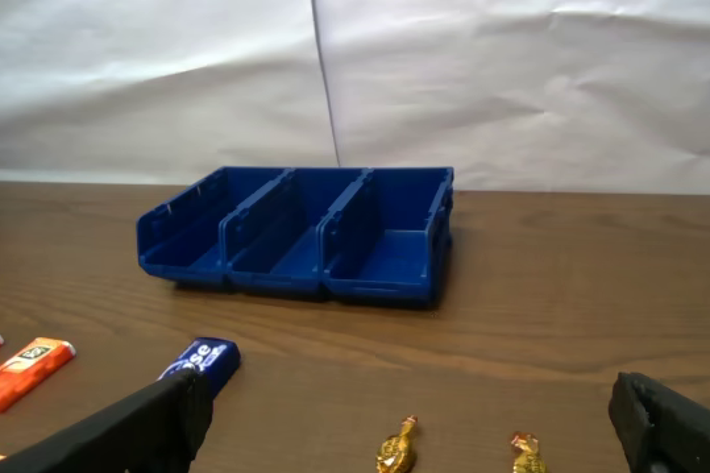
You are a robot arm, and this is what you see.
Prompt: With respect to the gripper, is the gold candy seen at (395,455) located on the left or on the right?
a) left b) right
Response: a) left

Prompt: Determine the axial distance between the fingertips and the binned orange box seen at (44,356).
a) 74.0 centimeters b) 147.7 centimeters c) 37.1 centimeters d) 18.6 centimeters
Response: d) 18.6 centimeters

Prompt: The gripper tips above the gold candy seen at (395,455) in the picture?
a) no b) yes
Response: b) yes

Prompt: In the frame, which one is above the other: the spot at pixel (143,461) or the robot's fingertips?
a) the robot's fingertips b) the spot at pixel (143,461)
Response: a) the robot's fingertips

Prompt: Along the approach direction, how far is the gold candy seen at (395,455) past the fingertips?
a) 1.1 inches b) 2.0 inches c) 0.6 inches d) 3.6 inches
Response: d) 3.6 inches

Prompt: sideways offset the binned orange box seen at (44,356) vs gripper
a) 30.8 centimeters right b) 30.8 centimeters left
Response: b) 30.8 centimeters left

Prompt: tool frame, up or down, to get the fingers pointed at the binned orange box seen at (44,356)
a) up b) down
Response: b) down

